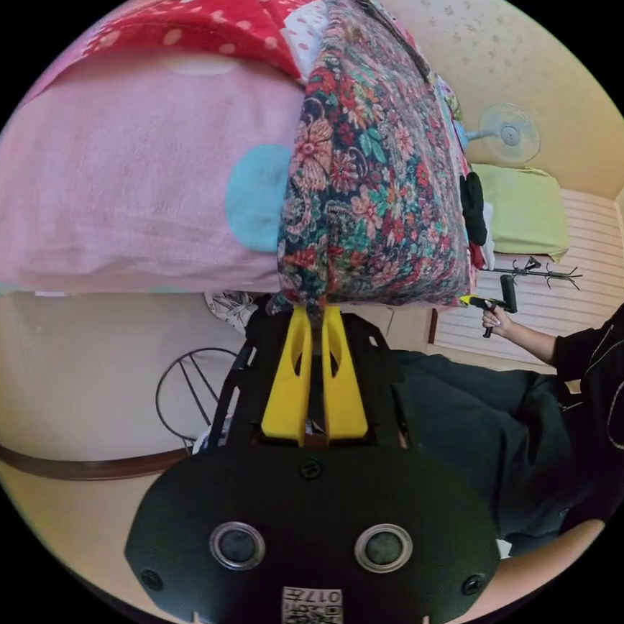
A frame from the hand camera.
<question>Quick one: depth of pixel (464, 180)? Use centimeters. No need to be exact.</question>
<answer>61 centimeters.</answer>
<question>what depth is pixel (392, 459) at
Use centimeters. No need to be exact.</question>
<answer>5 centimeters.</answer>
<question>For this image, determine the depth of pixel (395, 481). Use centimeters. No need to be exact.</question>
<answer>4 centimeters.</answer>
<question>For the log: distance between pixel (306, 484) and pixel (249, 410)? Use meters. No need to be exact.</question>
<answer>0.03 meters.</answer>
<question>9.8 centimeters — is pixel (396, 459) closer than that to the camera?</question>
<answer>Yes.</answer>
